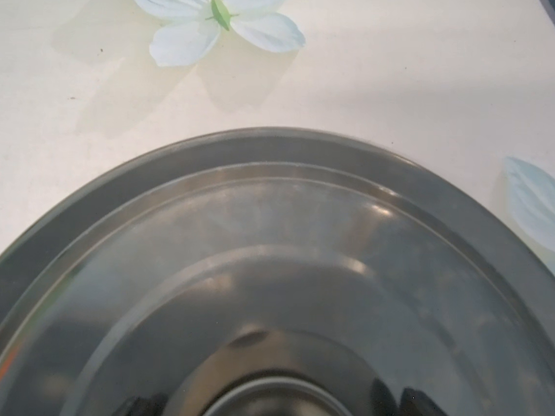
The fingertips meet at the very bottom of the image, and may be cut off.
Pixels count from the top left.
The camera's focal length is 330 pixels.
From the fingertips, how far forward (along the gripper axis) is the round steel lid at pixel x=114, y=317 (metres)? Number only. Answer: 0.027
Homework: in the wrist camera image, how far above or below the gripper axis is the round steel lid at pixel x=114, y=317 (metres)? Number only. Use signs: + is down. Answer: -0.006
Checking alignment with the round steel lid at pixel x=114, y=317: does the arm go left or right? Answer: left
